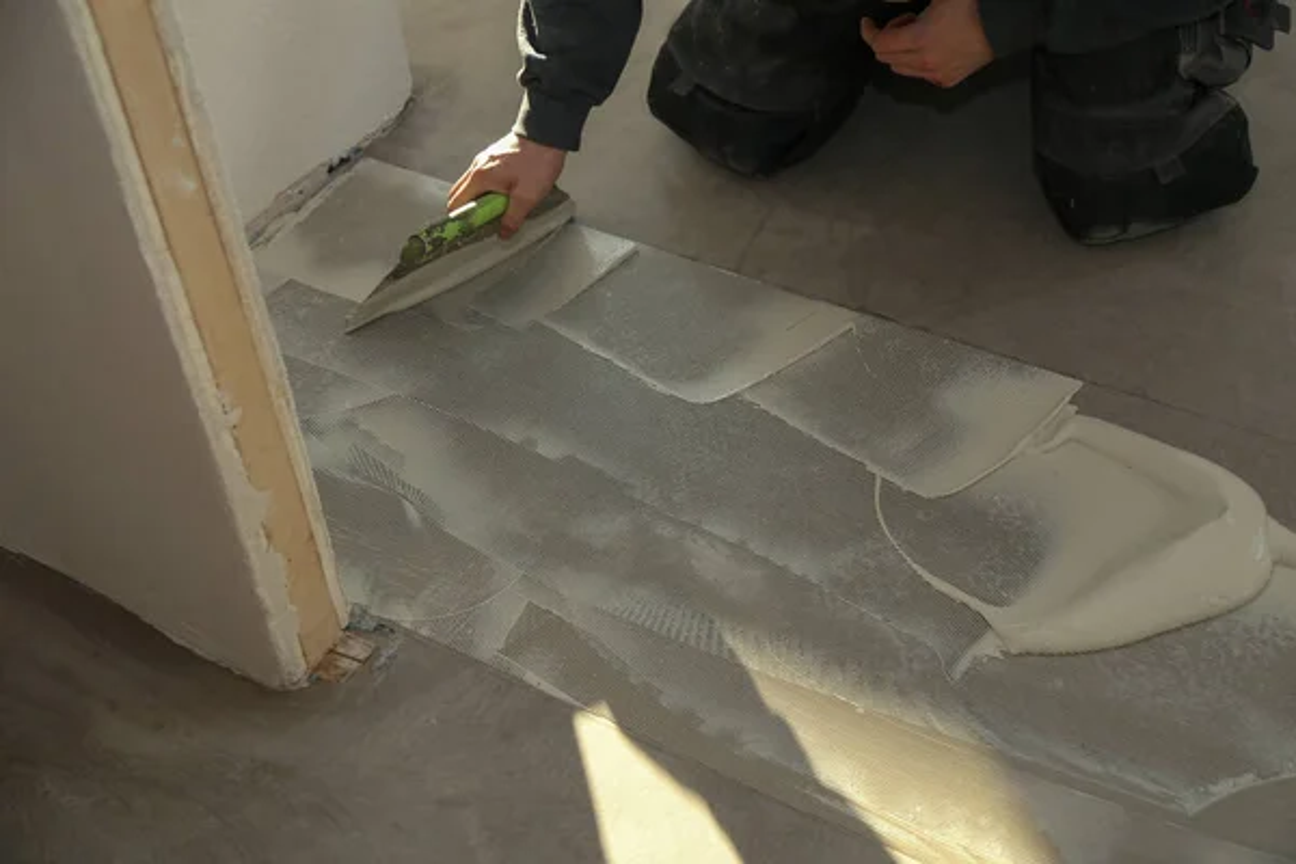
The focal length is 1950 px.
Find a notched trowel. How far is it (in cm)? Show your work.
Location: (459, 253)
Opposite edges: (346, 320), (569, 197)
Size in pixels = sqrt((569 - 346)^2 + (320 - 197)^2) = 255 px
Physical size ≈ 25.0 cm
Depth = focal length * physical size / size in pixels = 1950 * 25.0 / 255 = 191.2 cm
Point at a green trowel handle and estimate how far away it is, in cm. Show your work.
Location: (454, 227)
Opposite edges: (400, 260), (506, 197)
Size in pixels = sqrt((506 - 400)^2 + (260 - 197)^2) = 123 px
Physical size ≈ 12.0 cm
Depth = focal length * physical size / size in pixels = 1950 * 12.0 / 123 = 190.2 cm
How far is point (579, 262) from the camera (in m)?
1.994
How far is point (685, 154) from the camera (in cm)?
215.9
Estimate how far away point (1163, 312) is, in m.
1.925
